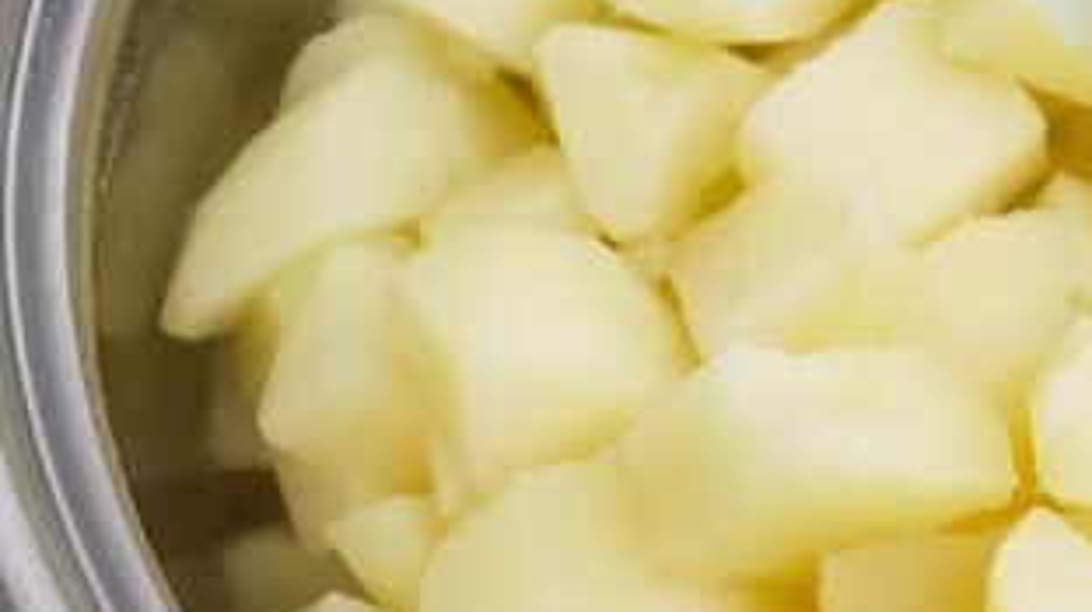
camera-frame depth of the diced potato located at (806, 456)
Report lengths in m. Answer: About 0.51 m from the camera.
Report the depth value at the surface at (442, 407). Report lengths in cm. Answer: I'd say 54 cm.
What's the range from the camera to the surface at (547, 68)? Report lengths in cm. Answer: Close to 56 cm.
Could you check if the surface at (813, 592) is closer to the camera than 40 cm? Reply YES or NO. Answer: NO
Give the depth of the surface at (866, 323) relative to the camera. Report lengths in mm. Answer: 543 mm.
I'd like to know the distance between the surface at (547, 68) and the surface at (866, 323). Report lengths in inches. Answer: That's roughly 2 in.
